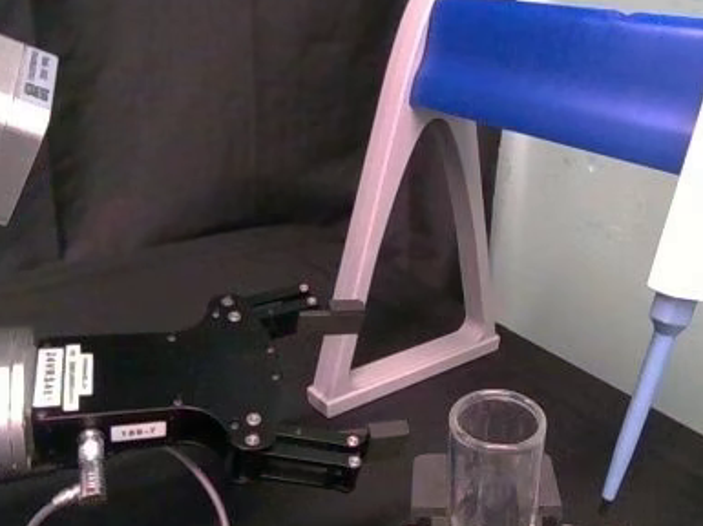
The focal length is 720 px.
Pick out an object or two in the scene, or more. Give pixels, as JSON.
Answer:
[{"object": "test tube", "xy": [493, 450]}]

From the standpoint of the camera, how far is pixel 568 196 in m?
0.88

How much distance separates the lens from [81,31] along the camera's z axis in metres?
0.66

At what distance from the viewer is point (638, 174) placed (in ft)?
2.60

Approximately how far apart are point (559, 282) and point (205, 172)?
473 millimetres

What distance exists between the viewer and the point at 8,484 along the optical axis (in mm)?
427

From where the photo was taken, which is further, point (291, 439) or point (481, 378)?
point (481, 378)

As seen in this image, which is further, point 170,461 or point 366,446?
point 170,461

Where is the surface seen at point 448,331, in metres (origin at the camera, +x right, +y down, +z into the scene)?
(0.082, 0.058, 0.602)

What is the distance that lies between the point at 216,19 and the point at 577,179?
460mm

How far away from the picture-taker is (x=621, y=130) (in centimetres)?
32.6

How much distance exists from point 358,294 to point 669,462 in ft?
0.75

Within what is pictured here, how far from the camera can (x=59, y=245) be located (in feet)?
2.37

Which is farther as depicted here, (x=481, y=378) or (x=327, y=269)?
(x=327, y=269)

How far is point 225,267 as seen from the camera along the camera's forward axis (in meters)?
0.72

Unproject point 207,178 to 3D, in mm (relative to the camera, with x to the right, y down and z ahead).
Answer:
(-147, -88, 760)

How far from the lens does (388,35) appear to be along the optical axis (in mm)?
779

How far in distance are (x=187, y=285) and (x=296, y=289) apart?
0.33 meters
